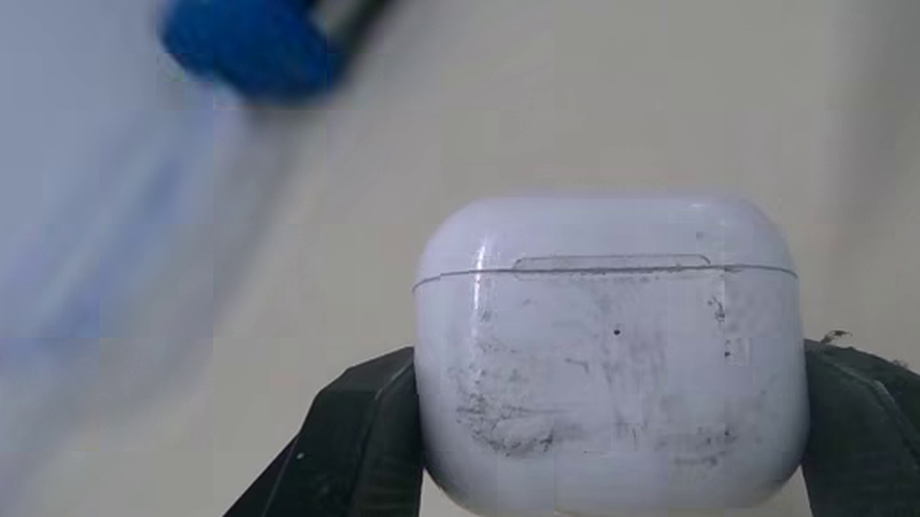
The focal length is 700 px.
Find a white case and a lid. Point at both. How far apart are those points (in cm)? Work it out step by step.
White case: at (611, 370), depth ≈ 8.3 cm
Lid: at (599, 233), depth ≈ 8.7 cm
Gap across the image ≈ 1.7 cm
Depth gap = 8.7 - 8.3 = 0.4 cm
Straight-line distance = √(gap across the image² + depth gap²) = √(1.7² + 0.4²) = 1.7 cm
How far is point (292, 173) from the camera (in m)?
0.462
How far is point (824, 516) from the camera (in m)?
0.088
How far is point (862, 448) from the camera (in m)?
0.077
